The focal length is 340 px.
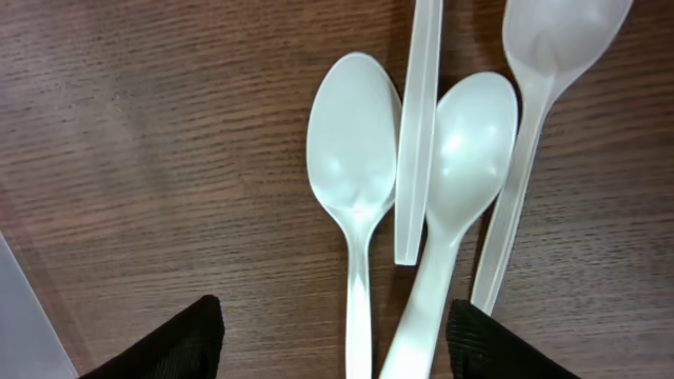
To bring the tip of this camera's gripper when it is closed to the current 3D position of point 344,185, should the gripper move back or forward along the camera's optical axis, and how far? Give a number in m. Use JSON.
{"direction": "forward", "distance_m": 0.030}

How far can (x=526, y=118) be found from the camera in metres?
0.119

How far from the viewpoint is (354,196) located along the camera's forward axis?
12.6 centimetres

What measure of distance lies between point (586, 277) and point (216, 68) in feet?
0.550

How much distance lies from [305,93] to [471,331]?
0.090 metres

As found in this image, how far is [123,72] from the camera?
4.75 inches

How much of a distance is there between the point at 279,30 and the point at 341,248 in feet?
0.278

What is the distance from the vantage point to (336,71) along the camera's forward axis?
117mm

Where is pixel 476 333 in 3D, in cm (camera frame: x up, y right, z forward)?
(-3.2, 3.1, 7.5)

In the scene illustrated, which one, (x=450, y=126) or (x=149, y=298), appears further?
(x=149, y=298)

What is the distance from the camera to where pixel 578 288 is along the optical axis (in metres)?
0.142

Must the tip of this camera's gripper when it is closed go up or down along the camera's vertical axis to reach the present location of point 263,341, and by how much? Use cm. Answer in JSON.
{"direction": "down", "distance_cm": 3.4}

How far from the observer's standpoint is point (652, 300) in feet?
0.470

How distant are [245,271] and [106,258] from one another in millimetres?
59

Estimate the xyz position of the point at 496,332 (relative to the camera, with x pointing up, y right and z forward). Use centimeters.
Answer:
(-3.0, 3.4, 7.1)

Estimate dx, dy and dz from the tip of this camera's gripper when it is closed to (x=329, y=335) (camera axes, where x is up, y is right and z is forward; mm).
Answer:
(-30, -2, 56)

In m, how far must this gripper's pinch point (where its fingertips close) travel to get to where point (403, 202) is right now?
0.047

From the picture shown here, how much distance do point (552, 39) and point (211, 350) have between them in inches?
5.33

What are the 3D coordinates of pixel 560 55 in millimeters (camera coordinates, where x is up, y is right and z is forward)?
(43, 73, 108)

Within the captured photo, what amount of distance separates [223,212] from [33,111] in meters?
0.078

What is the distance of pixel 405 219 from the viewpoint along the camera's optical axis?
123 mm

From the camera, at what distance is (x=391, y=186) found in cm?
12.4

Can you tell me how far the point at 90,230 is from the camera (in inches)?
5.45

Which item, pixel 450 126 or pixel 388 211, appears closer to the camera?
pixel 450 126
